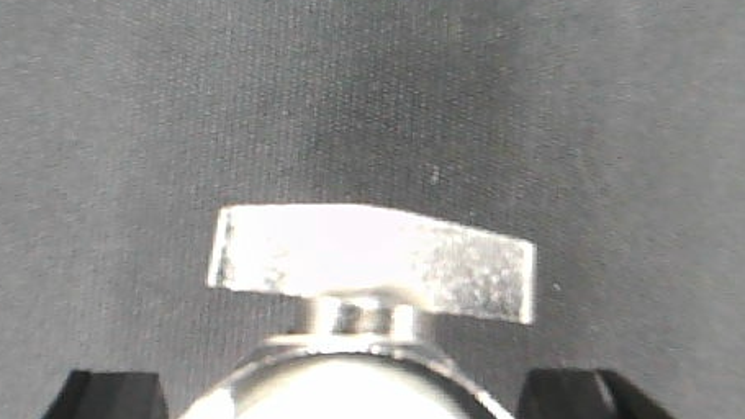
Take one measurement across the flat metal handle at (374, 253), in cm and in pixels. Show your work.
Physical size: about 1.2 cm
Endpoints: (370, 293), (380, 207)
Size in pixels = sqrt((380 - 370)^2 + (293 - 207)^2) = 87 px
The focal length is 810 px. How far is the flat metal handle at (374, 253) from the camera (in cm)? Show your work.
Depth = focal length * physical size / size in pixels = 810 * 1.2 / 87 = 11.2 cm
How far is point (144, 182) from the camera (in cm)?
22.9
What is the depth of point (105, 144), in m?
0.230
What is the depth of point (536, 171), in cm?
22.9
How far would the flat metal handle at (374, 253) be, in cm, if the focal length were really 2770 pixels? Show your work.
Depth = focal length * physical size / size in pixels = 2770 * 1.2 / 87 = 38.2 cm
